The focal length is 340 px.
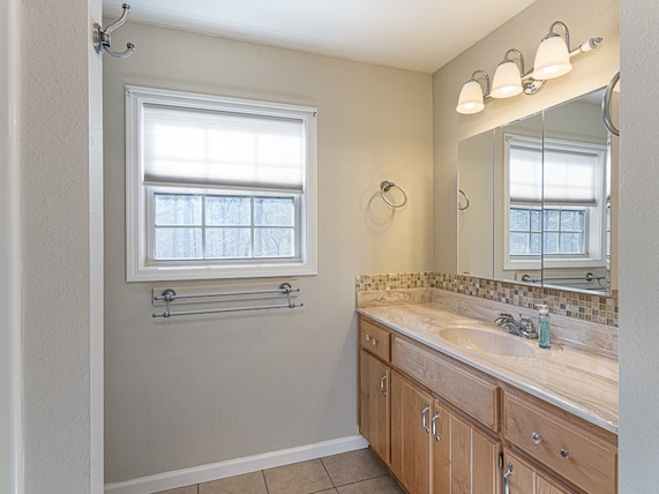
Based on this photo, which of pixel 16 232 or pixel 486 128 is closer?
pixel 16 232

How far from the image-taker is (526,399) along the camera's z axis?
110 cm

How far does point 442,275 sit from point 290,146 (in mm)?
1322

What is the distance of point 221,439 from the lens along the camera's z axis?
197cm

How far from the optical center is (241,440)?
201 cm

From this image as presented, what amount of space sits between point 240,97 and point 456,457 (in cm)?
209

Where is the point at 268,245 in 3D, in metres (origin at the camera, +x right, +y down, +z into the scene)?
(-0.39, -0.01, 2.13)

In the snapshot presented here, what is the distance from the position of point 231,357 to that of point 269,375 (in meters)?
0.26

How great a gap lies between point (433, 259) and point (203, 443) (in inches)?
73.2

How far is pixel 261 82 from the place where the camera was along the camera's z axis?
2.01 metres

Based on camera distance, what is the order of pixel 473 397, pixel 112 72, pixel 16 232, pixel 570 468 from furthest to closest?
1. pixel 112 72
2. pixel 473 397
3. pixel 570 468
4. pixel 16 232

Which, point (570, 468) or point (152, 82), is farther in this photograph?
point (152, 82)

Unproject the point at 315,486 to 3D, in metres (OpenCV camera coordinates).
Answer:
(-0.08, 1.34, 1.89)

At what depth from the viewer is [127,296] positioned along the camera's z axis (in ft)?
5.90

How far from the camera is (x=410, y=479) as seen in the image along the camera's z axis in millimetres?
1700

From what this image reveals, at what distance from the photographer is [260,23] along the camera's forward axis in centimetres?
182

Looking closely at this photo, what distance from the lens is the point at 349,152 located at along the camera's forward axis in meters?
2.20

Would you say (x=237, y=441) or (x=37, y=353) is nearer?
(x=37, y=353)

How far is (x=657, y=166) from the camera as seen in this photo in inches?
27.3

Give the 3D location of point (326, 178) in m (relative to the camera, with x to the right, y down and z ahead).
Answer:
(-0.02, -0.43, 2.15)

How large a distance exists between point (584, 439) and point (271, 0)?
2096 millimetres

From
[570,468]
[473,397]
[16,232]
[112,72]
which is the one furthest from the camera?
[112,72]

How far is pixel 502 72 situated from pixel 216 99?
1.52m
